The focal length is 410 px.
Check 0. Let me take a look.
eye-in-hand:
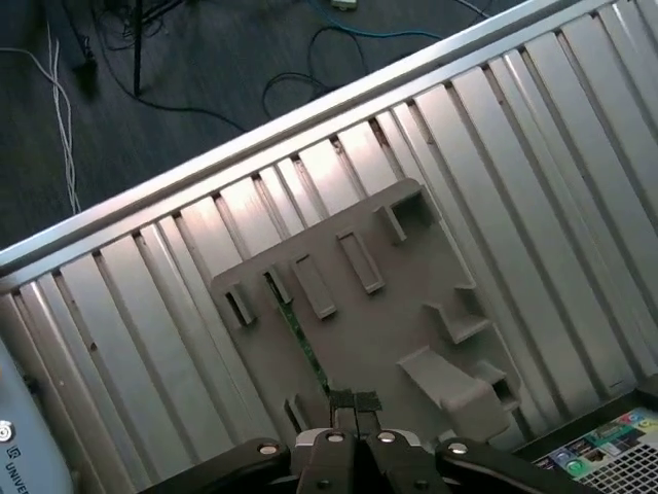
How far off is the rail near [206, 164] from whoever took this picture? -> around 37.0 centimeters
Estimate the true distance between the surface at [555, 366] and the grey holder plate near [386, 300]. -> around 17.0 centimeters
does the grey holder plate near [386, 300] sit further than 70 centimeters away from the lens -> no
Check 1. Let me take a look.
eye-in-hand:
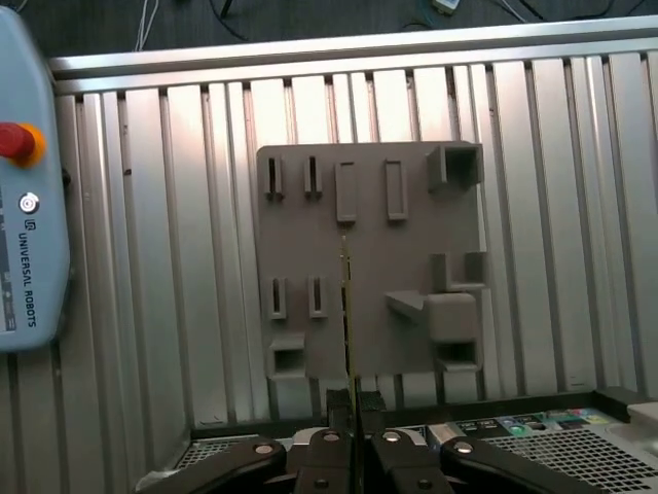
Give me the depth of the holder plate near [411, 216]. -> around 38.4 centimeters
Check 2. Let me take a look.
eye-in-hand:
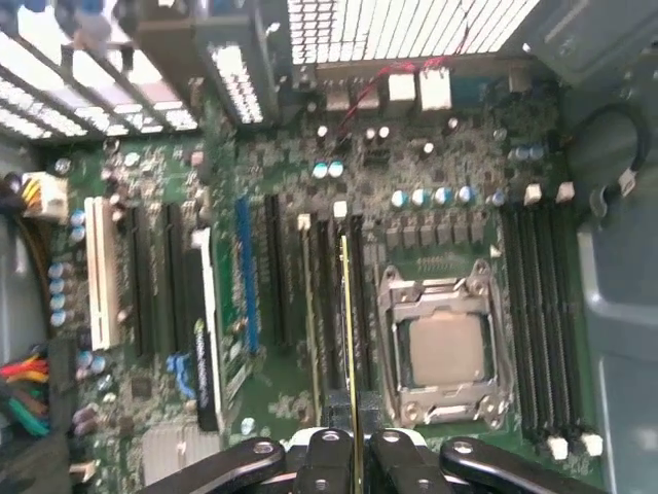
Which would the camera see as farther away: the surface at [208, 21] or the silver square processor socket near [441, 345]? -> the silver square processor socket near [441, 345]
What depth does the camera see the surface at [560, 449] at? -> around 22.8 centimeters
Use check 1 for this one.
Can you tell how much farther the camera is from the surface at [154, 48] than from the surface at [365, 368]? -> around 84.7 centimeters
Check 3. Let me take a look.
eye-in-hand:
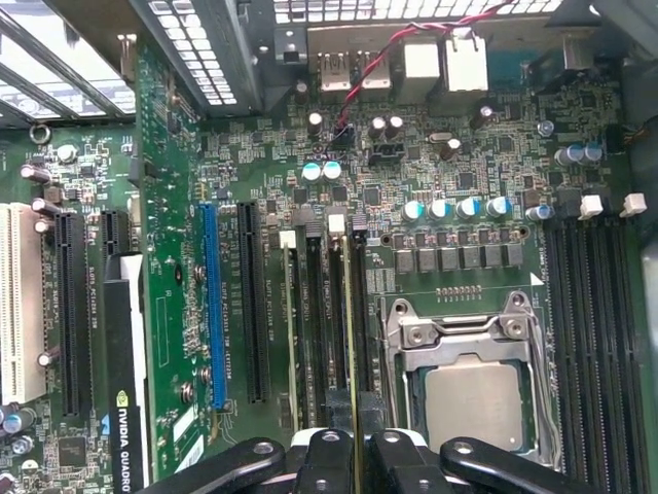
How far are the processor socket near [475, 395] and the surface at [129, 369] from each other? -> around 14.4 centimeters
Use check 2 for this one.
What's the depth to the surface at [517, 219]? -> around 25.2 centimeters
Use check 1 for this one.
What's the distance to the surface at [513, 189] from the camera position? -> around 39.5 centimeters
